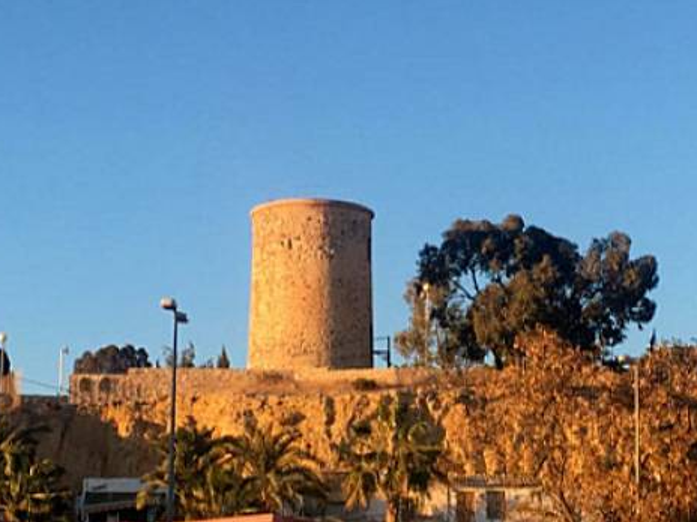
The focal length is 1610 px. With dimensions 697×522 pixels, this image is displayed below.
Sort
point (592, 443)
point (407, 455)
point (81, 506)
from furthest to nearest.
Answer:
1. point (81, 506)
2. point (407, 455)
3. point (592, 443)

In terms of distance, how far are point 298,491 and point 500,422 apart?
1315cm

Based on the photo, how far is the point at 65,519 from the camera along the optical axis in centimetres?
5282

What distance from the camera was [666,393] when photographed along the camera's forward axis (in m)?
39.1

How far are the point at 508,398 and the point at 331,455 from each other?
34.4 m

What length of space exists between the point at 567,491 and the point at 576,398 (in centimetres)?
239

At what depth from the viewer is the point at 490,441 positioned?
4031 centimetres

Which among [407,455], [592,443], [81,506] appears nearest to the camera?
[592,443]

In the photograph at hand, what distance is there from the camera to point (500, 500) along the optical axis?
204 ft

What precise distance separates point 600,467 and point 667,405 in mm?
2346

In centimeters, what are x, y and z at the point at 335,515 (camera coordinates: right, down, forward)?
(-53, 1061, 6726)

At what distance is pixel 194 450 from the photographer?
172ft

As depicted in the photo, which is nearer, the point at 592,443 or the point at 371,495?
the point at 592,443

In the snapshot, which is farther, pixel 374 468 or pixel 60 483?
pixel 60 483

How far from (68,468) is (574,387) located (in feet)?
131

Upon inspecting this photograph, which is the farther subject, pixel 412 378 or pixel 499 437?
pixel 412 378

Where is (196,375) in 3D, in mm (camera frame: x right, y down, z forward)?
(-7500, 5668, 80004)

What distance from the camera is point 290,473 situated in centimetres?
5177

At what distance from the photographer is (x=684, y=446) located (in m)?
38.5

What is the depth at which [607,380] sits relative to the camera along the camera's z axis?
40499 mm

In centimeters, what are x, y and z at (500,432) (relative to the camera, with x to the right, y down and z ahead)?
(380, 429, 4005)

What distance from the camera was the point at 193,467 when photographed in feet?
170

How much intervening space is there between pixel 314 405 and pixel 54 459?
12236 millimetres
